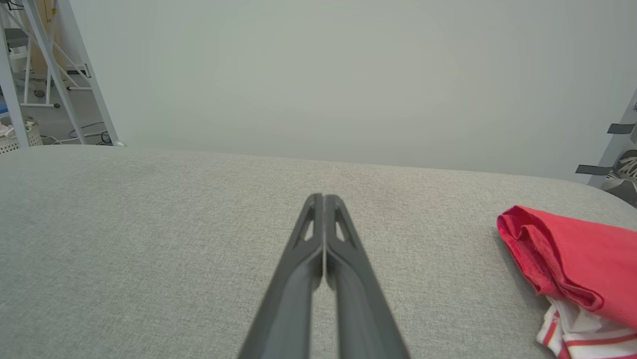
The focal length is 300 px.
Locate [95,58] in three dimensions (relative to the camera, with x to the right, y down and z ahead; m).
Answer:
(-0.552, -0.300, 0.697)

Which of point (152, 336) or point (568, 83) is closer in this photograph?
point (152, 336)

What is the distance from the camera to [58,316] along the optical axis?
0.732 ft

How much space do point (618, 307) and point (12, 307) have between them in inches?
17.58

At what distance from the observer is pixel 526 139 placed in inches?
23.13

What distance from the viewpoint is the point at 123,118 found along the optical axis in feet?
2.553

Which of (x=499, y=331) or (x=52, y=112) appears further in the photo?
(x=52, y=112)

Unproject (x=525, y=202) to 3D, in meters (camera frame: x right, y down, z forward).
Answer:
(0.258, 0.028, 0.368)

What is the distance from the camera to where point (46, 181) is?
395 mm

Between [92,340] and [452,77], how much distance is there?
2.055ft

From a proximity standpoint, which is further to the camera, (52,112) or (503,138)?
(52,112)

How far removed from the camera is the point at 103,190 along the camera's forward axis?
0.372 m

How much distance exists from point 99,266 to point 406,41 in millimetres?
565

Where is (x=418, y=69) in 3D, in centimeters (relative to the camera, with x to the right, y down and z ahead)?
(19.0, -21.0, 55.7)

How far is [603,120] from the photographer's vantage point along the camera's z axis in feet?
1.780

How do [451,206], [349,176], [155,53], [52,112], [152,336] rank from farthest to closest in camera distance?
[52,112] > [155,53] > [349,176] > [451,206] > [152,336]

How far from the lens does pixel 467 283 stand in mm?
253

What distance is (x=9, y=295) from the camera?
23.8cm

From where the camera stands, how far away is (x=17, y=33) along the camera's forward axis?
6.596ft

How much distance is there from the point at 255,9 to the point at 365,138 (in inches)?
13.51

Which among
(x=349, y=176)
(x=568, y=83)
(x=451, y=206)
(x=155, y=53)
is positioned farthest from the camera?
(x=155, y=53)

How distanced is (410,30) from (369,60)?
0.088 m

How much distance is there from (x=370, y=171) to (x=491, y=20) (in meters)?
0.346
